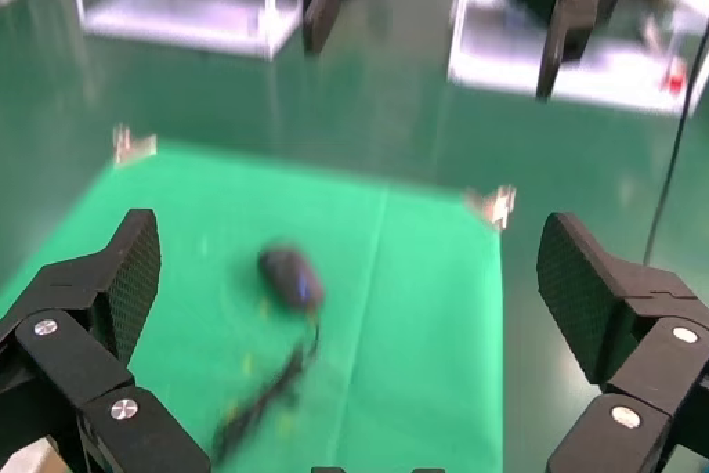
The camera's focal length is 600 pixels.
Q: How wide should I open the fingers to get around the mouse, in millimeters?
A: 45 mm
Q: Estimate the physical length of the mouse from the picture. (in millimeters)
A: 78 mm
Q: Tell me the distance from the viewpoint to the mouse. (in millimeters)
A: 588 mm
